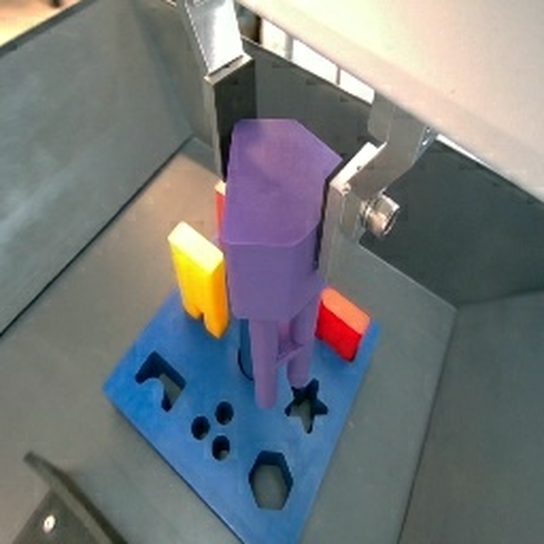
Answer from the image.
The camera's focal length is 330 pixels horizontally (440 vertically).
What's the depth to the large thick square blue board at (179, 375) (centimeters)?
about 36.5 centimeters
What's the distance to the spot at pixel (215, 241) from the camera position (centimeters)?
about 49.7 centimeters
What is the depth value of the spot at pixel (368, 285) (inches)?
about 19.1 inches
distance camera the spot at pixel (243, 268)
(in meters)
about 0.121 meters
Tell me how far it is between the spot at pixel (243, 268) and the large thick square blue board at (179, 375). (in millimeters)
about 274 millimeters
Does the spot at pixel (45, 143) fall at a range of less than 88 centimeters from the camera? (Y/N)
Y
